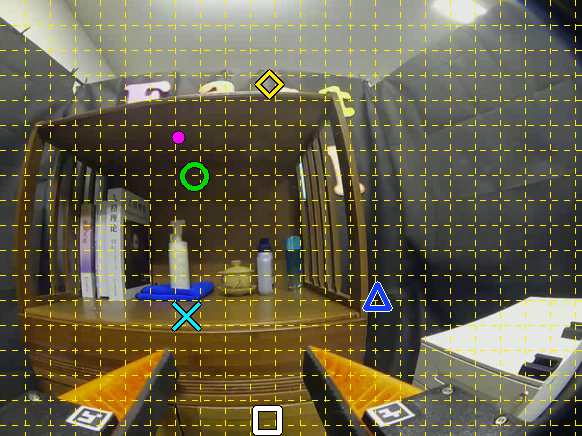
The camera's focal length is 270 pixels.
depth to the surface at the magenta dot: 0.499 m
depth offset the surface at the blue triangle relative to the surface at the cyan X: 0.852 m
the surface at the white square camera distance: 0.249 m
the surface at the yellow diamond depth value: 1.388 m
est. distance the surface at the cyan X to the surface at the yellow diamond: 1.486 m
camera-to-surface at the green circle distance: 0.670 m
